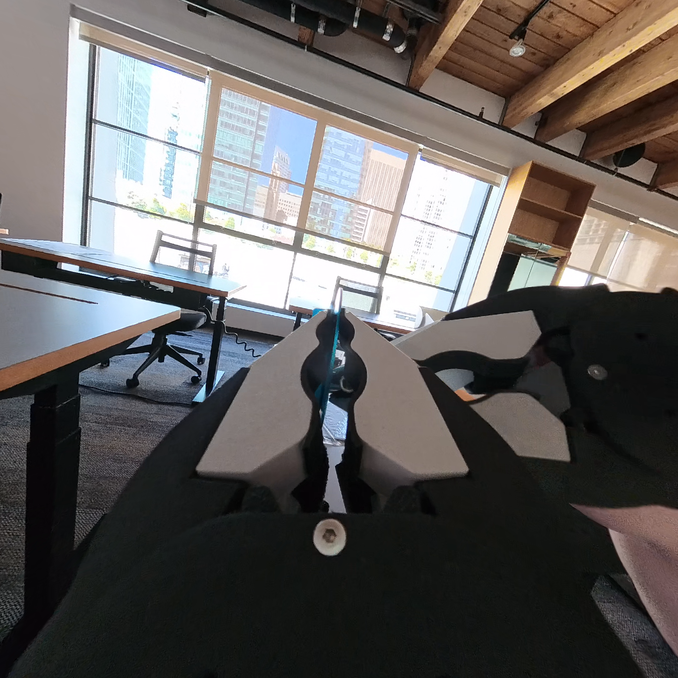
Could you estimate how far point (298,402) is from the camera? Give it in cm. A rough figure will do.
8 cm
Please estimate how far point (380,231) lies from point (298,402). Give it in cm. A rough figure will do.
408 cm
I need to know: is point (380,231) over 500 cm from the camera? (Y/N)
N
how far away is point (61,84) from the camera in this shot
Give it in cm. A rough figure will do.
273 cm
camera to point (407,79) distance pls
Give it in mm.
3180 mm
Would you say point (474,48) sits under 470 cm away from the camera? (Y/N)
Y
